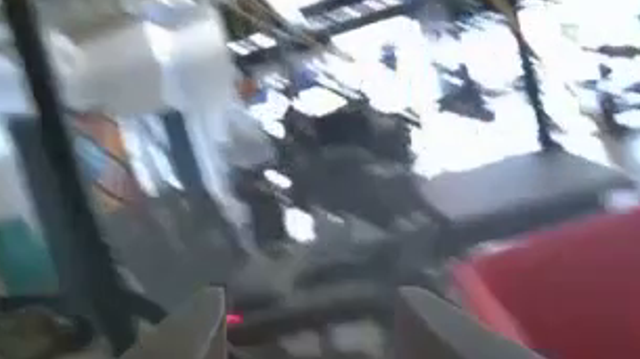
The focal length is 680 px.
For the spot at pixel x=607, y=47 versus the spot at pixel x=95, y=248, the deeper object is the spot at pixel x=607, y=47.
The depth of the spot at pixel x=59, y=24 is 4.47m.
From where the picture was taken, the spot at pixel x=76, y=202 is about 0.81m away.
In the depth comparison of the spot at pixel x=611, y=334 and the spot at pixel x=187, y=70, the closer one is the spot at pixel x=611, y=334.
